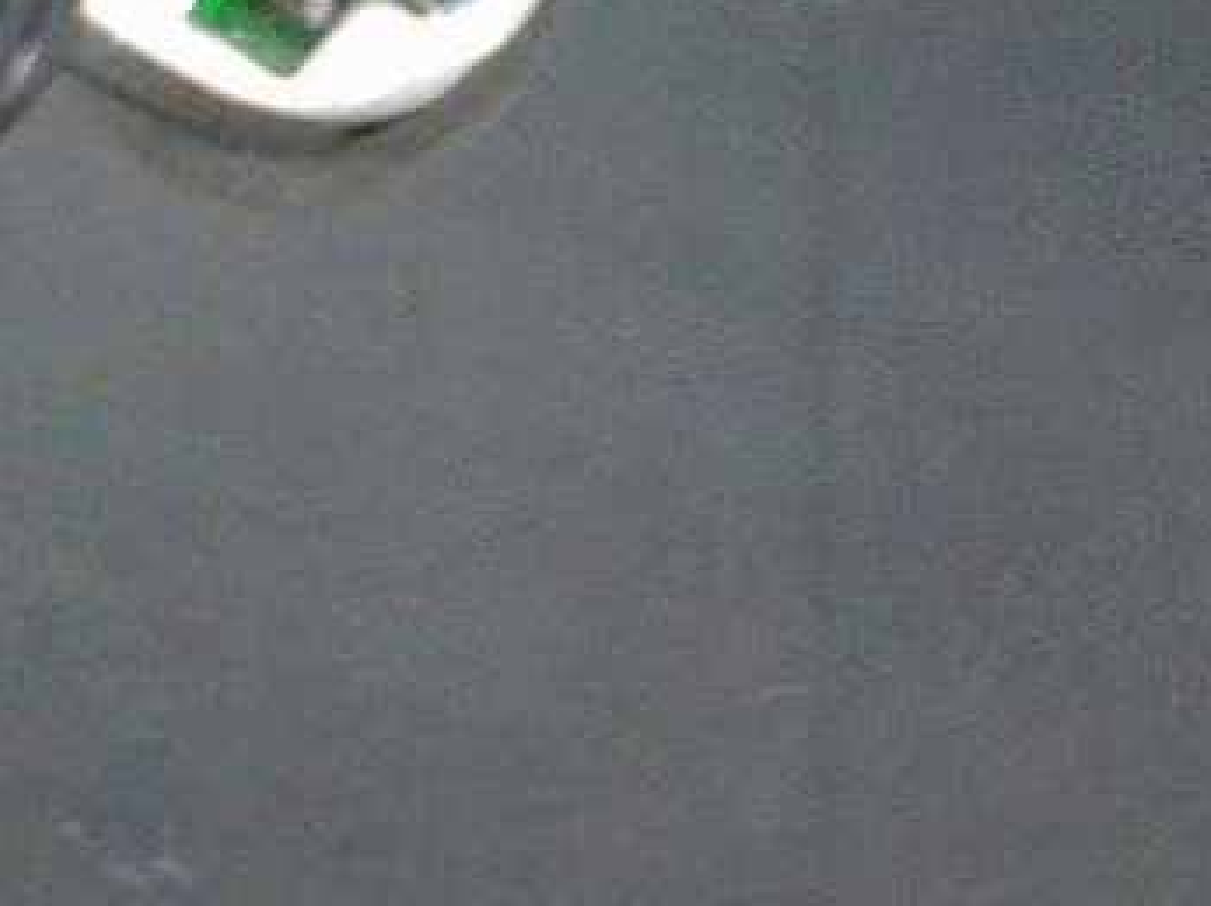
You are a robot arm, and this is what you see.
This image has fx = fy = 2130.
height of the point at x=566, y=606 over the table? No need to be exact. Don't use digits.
zero centimetres
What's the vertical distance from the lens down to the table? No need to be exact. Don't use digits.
twenty-nine centimetres
